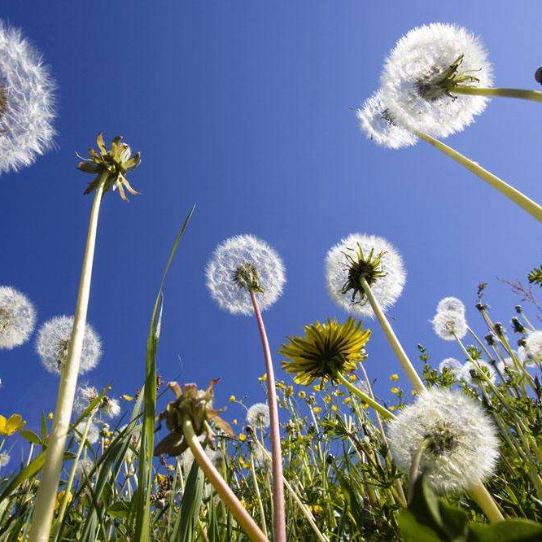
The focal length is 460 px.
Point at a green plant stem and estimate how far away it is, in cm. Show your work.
Position in the image: (222, 485)
Opposite edges: (181, 425), (258, 540)
Size in the image = sqrt((258 - 181)^2 + (540 - 425)^2) = 138 px
Real size: about 6.5 cm
Depth = focal length * real size / size in the image = 460 * 6.5 / 138 = 21.7 cm
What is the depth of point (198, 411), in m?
0.250
